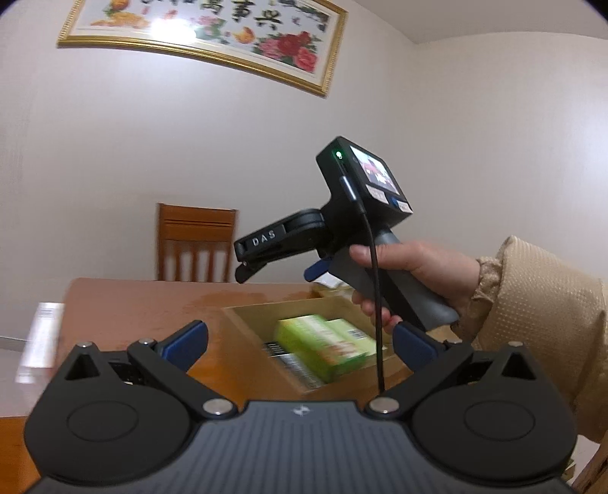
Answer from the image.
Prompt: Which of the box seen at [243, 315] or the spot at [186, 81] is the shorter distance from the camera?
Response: the box seen at [243, 315]

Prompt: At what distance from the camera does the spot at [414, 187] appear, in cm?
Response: ~151.6 cm

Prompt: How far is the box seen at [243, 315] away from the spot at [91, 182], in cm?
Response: ~100.6 cm

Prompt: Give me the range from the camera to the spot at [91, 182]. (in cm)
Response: ~92.3 cm

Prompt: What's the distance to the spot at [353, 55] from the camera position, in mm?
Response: ~1245 mm

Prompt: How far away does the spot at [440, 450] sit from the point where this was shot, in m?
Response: ~0.042 m

